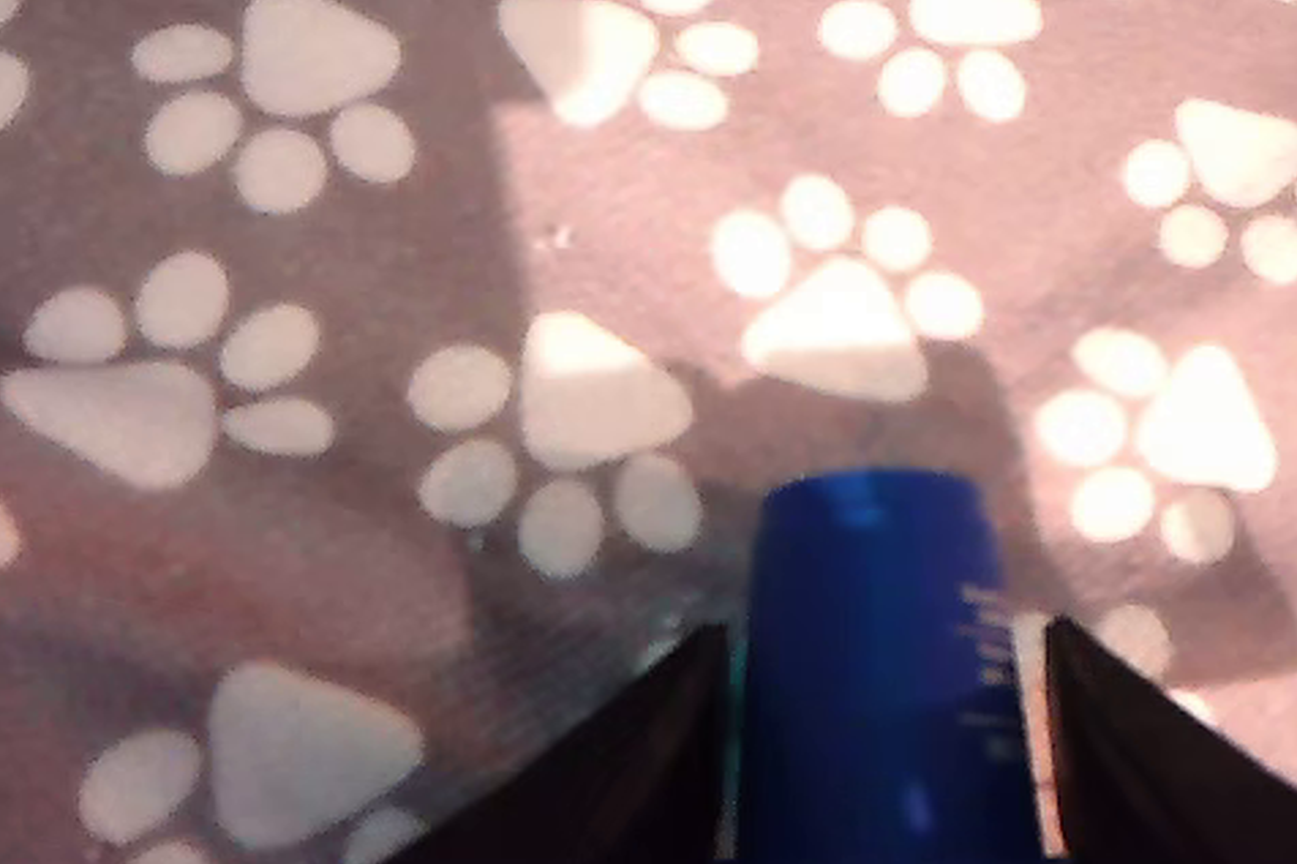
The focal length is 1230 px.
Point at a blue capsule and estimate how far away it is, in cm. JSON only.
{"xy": [881, 707], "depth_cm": 10.6}
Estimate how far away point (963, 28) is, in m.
0.176
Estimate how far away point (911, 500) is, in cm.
11.6
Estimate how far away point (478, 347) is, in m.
0.144
